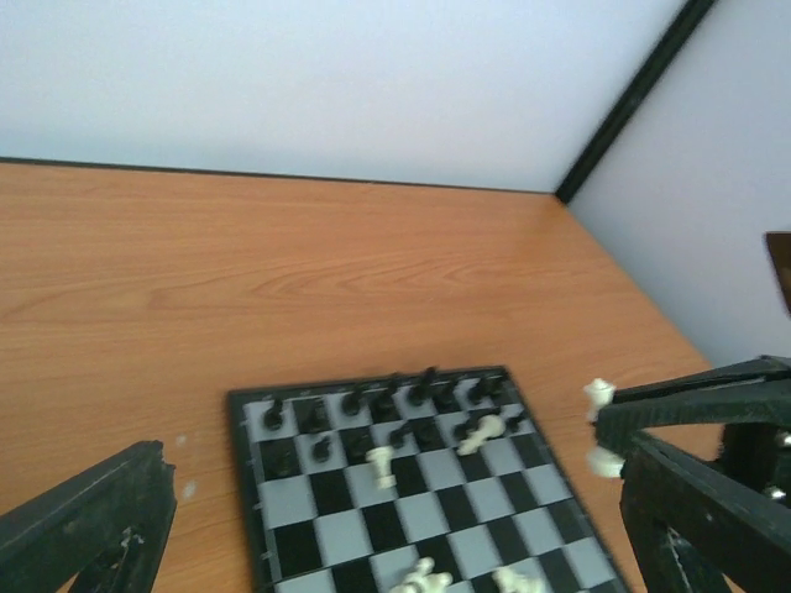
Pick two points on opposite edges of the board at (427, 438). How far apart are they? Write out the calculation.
Real span ≈ 14.1 cm
Edges: (427, 370), (427, 556)
Span in pixels = 556 - 370 = 186 px
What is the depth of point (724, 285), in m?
0.714
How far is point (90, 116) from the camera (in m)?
0.518
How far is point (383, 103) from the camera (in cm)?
64.9
